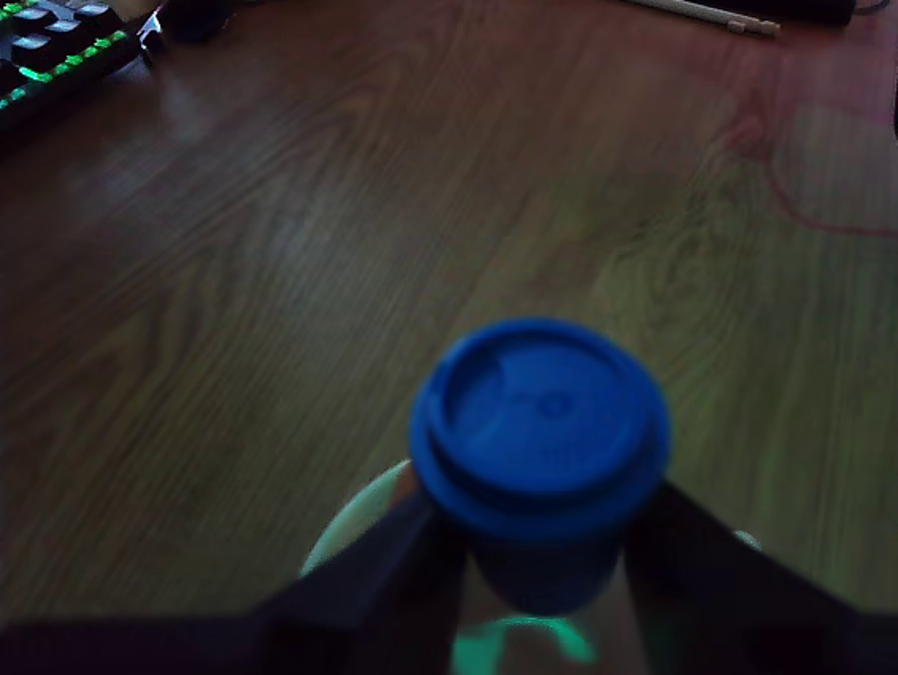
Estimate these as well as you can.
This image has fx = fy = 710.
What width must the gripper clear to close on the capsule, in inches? ~1.3 inches
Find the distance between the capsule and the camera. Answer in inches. ~3.7 inches
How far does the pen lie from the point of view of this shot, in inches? ~18.1 inches
